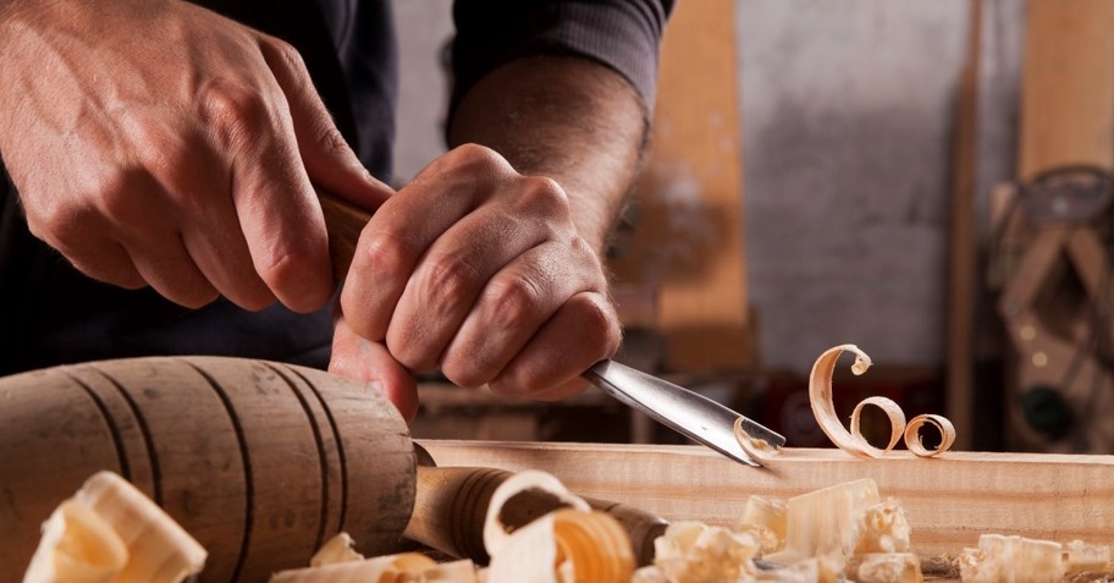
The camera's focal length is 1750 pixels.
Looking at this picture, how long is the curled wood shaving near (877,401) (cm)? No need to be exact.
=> Around 5 centimeters.
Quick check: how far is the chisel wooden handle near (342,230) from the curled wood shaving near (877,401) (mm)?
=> Around 189 millimeters.
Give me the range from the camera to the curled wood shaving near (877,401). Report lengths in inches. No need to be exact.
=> Around 22 inches.
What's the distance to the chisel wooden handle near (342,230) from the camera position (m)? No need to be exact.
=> Around 0.60 meters.
